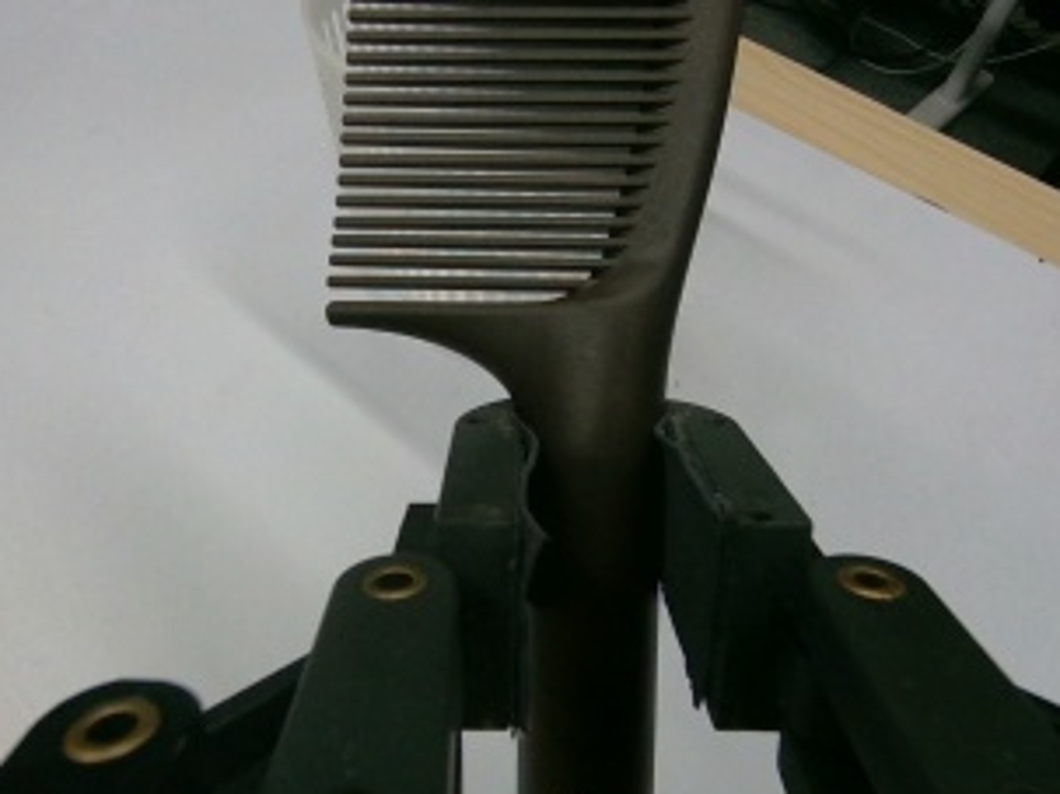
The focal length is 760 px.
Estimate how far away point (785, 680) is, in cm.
7.5
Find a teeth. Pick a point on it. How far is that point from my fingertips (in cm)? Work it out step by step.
Where the fingertips would meet: pixel (587, 463), depth ≈ 11.2 cm
Teeth: pixel (509, 92), depth ≈ 9.5 cm
Ahead = object depth − fingertip depth = 9.5 − 11.2 = -1.7 cm
Right of the fingertips ≈ -1.1 cm
Down from the fingertips ≈ -4.7 cm
Total distance = √(ahead² + right² + down²) = √((-1.7)² + (-1.1)² + (-4.7)²) = 5.1 cm
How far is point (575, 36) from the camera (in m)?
0.094
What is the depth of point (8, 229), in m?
0.303
